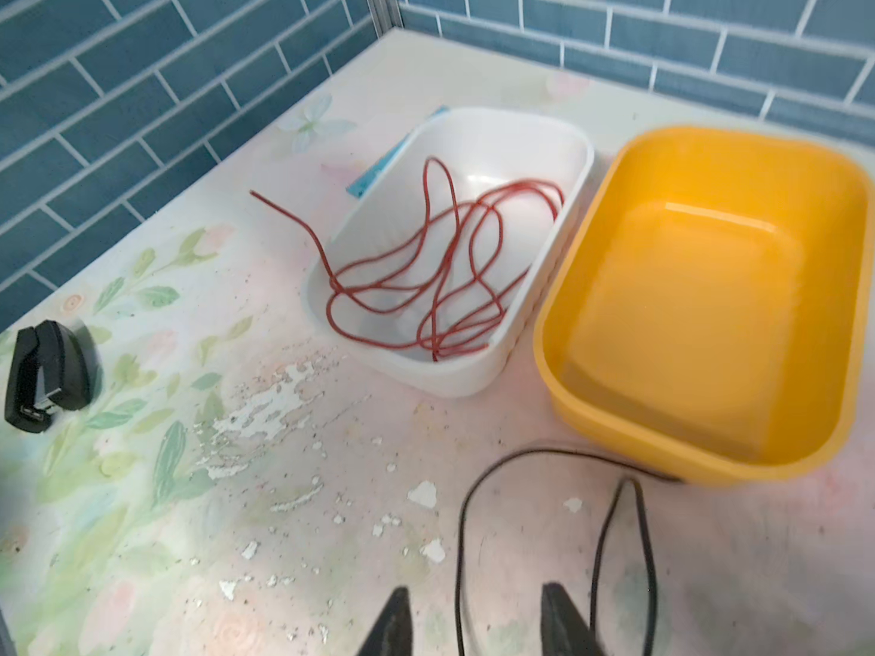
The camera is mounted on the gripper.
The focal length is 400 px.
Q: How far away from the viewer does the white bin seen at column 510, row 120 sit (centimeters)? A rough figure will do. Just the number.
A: 36
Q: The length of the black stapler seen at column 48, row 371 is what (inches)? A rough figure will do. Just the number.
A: 4
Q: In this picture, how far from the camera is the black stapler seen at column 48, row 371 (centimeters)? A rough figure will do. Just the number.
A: 35
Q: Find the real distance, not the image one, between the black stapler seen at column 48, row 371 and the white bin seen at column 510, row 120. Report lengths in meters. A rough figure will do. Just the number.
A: 0.46
